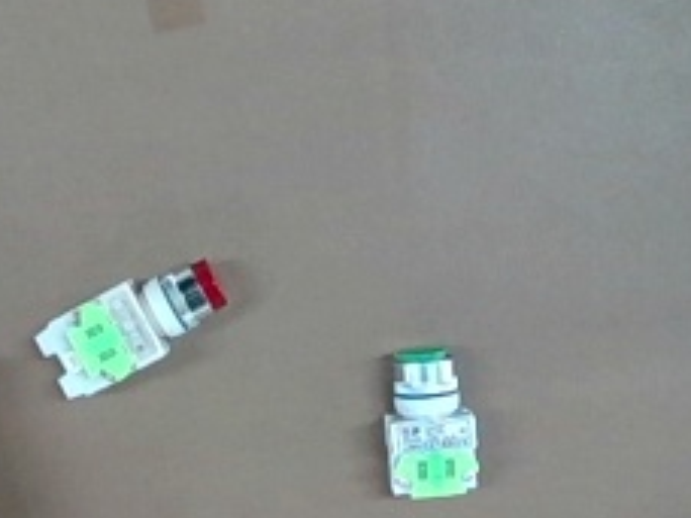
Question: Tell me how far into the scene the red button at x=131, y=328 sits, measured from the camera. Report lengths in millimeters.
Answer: The red button at x=131, y=328 sits about 510 mm away.

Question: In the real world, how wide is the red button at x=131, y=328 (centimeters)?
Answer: I'd put it at 3.7 cm.

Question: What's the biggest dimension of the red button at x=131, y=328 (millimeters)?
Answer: It's 79 mm long.

